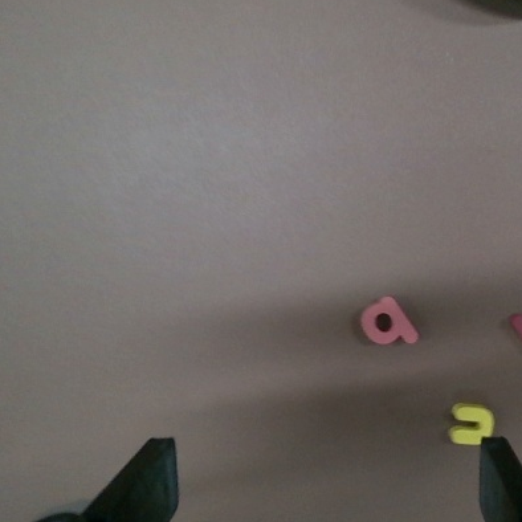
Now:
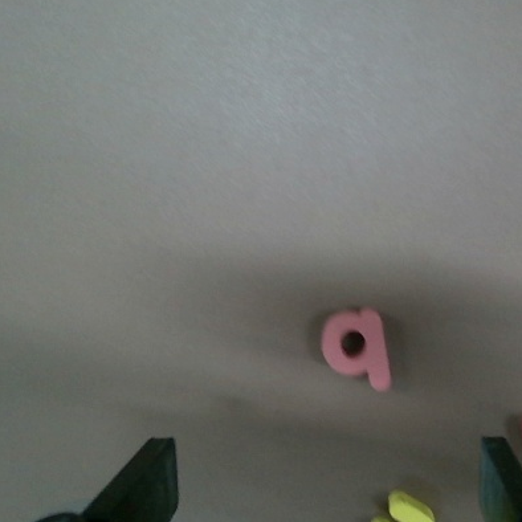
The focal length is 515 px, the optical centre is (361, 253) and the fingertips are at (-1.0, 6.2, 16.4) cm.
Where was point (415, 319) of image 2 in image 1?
[414, 290]
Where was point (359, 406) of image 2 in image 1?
[406, 359]
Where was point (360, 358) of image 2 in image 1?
[392, 329]
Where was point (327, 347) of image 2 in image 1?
[369, 332]
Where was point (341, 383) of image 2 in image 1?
[387, 350]
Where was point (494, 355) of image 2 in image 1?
[474, 288]
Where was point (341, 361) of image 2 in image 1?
[381, 336]
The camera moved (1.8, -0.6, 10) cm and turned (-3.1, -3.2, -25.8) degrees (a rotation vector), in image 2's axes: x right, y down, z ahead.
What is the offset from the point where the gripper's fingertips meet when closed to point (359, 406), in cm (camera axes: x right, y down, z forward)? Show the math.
In image 1: (406, 359)
Lens distortion: small
Corrected for the turn = (406, 359) rotated by (3.1, 3.2, 25.8) degrees = (389, 347)
Disparity in y = 347 − 406 = -59 px
Pixels from centre = 347 − 253 = 94 px
Depth = (focal length × move down − pixels from centre × move ahead) ÷ disparity = (515 × (-0.6) − 94 × 10) ÷ (-59) = (-309 − 940) ÷ (-59) = -1249 ÷ (-59) = 21.2 cm
Right of the camera = (x − centre x) × depth ÷ focal length = (359 − 361) × 21.2 ÷ 515 = -0.1 cm
Down from the camera = (y − centre y) × depth ÷ focal length = (406 − 253) × 21.2 ÷ 515 = 6.3 cm
From the fingertips = (right, down, depth) − fingertips = (-0.1, 6.3, 21.2) − (-1.0, 6.2, 16.4) = (0.9, 0.1, 4.8) cm
Would the fingertips close on that exact spot? no
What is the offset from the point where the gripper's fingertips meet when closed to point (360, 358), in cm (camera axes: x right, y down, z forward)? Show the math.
In image 1: (392, 329)
Lens distortion: small
Corrected for the turn = (392, 329) rotated by (3.1, 3.2, 25.8) degrees = (390, 314)
Disparity in y = 314 − 358 = -44 px
Pixels from centre = 314 − 253 = 61 px
Depth = (focal length × move down − pixels from centre × move ahead) ÷ disparity = (515 × (-0.6) − 61 × 10) ÷ (-44) = (-309 − 610) ÷ (-44) = -919 ÷ (-44) = 20.9 cm
Right of the camera = (x − centre x) × depth ÷ focal length = (360 − 361) × 20.9 ÷ 515 = 0.0 cm
Down from the camera = (y − centre y) × depth ÷ focal length = (358 − 253) × 20.9 ÷ 515 = 4.3 cm
From the fingertips = (right, down, depth) − fingertips = (0.0, 4.3, 20.9) − (-1.0, 6.2, 16.4) = (1.0, -1.9, 4.5) cm
Would the fingertips close on that exact spot? no
